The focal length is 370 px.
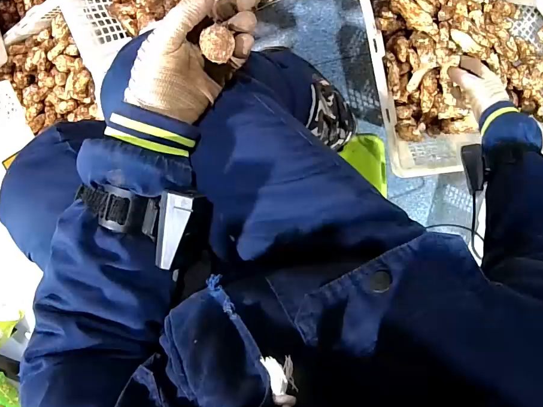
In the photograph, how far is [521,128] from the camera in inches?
15.53

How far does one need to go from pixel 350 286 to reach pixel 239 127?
0.195m

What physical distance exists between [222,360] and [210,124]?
0.218 metres

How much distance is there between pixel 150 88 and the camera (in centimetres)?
26.8

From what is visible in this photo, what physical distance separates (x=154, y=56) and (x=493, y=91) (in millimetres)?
480

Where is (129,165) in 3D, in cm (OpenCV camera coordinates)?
(-11.1, -2.9, 27.0)

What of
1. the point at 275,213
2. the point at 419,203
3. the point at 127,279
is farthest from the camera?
the point at 419,203

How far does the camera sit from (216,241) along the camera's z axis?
371mm

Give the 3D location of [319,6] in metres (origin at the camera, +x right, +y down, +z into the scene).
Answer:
(0.095, -0.391, 0.649)

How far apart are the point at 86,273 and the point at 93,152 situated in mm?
98

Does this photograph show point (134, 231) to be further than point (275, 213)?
No

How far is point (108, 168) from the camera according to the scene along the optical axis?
0.266m

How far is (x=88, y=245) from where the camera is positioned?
0.893ft

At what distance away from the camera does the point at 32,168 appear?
0.349 meters

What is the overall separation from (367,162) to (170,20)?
1.603 feet

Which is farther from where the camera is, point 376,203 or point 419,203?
point 419,203

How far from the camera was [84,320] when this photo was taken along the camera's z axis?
0.859ft

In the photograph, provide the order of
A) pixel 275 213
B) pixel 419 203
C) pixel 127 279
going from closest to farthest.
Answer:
1. pixel 127 279
2. pixel 275 213
3. pixel 419 203

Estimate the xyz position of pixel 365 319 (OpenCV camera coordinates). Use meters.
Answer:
(0.053, 0.065, 0.194)

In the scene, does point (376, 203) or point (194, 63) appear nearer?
point (194, 63)

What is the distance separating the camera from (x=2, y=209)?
0.376 m

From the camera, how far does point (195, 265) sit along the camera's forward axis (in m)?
0.359

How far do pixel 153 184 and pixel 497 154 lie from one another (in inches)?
16.93
